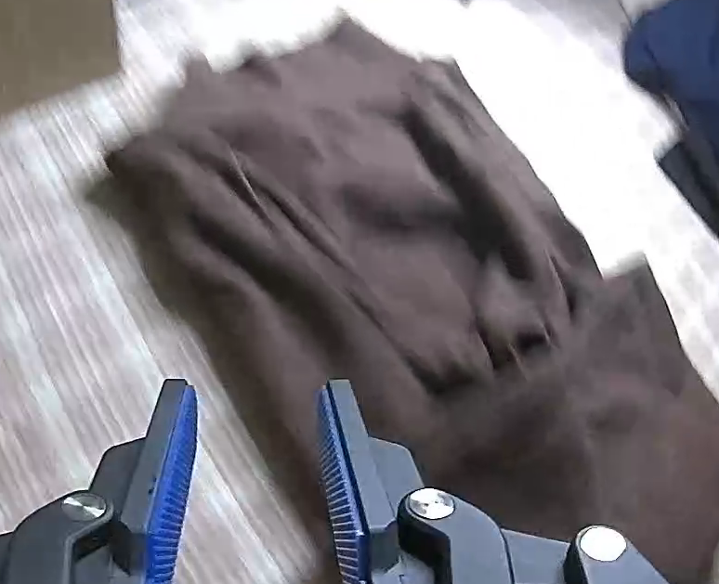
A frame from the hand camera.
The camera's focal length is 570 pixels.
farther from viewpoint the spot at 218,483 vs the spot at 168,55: the spot at 168,55
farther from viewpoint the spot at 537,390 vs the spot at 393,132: the spot at 393,132
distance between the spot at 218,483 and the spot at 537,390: 158 mm
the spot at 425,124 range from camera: 348 mm
